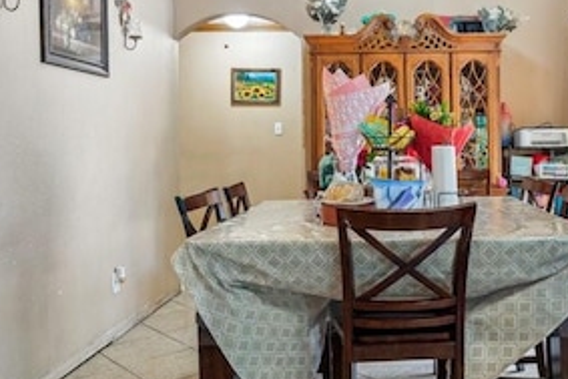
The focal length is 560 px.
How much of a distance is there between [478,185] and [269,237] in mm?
2290

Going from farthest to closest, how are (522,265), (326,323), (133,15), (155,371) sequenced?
1. (133,15)
2. (155,371)
3. (326,323)
4. (522,265)

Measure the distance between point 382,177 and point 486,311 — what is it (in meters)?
0.58

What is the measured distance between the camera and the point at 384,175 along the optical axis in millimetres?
1985

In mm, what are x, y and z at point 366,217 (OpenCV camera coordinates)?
(239, 76, 1568)

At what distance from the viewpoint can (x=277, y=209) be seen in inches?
99.7

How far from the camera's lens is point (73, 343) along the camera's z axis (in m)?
3.24

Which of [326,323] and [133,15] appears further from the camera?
[133,15]

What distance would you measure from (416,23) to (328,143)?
3.38ft

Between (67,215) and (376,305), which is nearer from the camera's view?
(376,305)

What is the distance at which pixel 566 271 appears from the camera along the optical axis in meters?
1.64

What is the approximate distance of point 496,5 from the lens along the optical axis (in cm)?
394

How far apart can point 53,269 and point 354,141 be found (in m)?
1.76

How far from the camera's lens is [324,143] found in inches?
152

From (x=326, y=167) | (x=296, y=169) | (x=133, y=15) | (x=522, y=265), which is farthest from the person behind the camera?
(x=296, y=169)

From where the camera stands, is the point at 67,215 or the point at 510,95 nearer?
the point at 67,215

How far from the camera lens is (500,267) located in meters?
1.67

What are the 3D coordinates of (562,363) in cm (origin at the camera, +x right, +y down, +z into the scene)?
(91, 57, 175)

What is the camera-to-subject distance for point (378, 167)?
2013mm

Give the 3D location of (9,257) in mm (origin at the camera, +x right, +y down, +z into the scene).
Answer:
(-1160, 277, 2753)

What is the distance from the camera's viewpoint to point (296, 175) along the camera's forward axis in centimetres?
515

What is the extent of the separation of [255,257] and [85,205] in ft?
6.12

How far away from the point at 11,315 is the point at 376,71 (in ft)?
8.05
